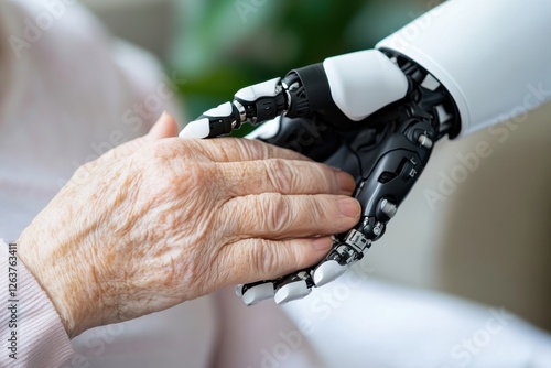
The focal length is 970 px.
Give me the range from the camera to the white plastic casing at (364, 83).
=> The camera is 48.3 centimeters from the white plastic casing at (364, 83).
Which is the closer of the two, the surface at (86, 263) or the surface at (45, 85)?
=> It looks like the surface at (86, 263) is nearer.
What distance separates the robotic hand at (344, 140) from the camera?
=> The camera is 52.1 centimeters from the robotic hand at (344, 140).
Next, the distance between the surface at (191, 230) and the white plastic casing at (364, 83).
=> ~11.4 centimeters
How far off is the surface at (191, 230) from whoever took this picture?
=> About 45.5 centimeters.
